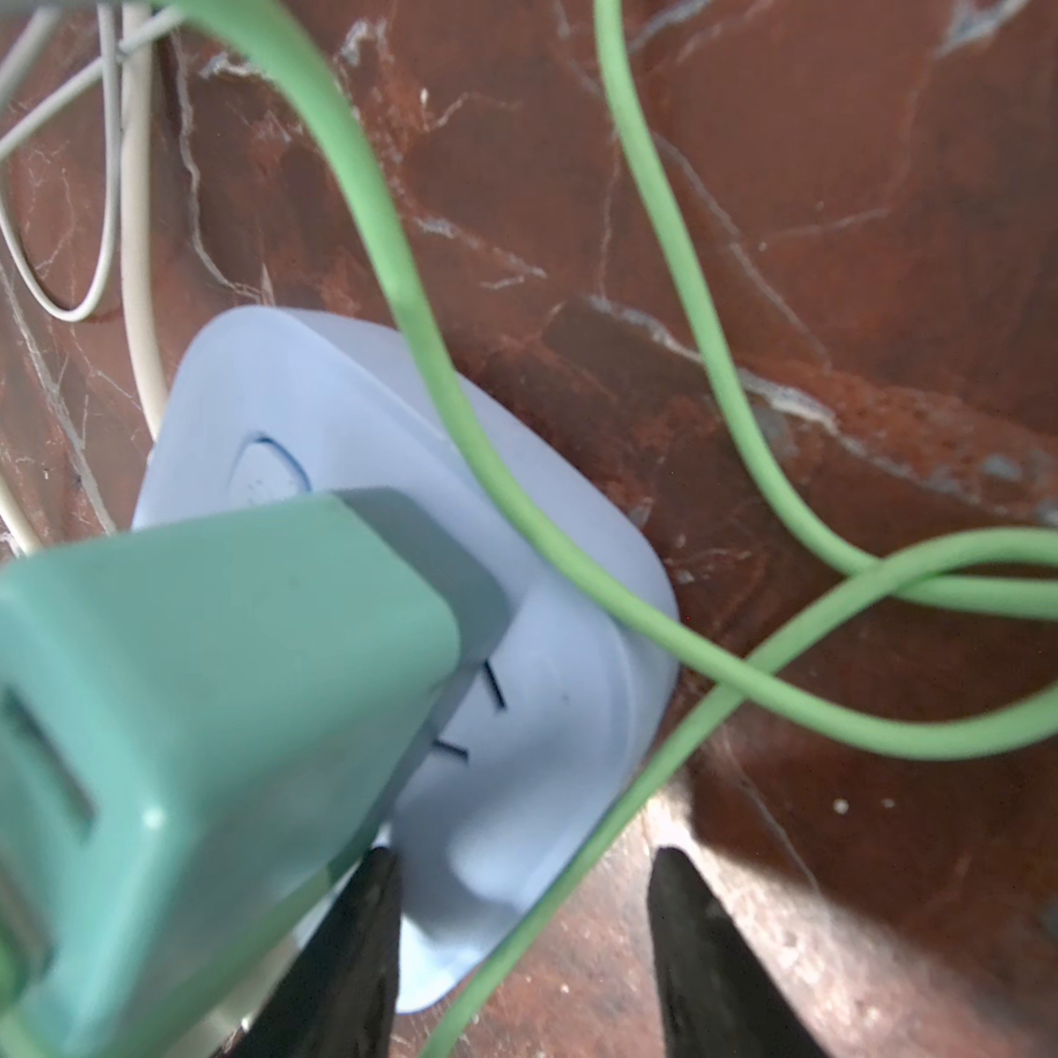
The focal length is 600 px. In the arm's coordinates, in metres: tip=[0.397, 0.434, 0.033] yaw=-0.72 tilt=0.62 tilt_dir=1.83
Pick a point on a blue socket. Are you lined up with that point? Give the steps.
Blue socket: at (520, 732)
Spot straight below the gripper: (512, 873)
Gap right in the image ≈ 0.006 m
Gap up in the image ≈ 0.027 m
Image right, in the arm's axes = (cos(yaw), sin(yaw)) = (cos(-0.72), sin(-0.72)) = (0.752, -0.659)
Image up, in the arm's axes = (-sin(yaw), cos(yaw)) = (0.659, 0.752)
Move = gap right × image right + gap up × image up = 0.006 × (0.752, -0.659) + 0.027 × (0.659, 0.752) = (0.022, 0.016) m
Goal = tip + move = (0.397, 0.434) + (0.022, 0.016) = (0.419, 0.450) m
Distance to move = √(0.022² + 0.016²) = 0.027 m
Lined up (within 0.02 m)? 0.027 ≥ 0.02, so no
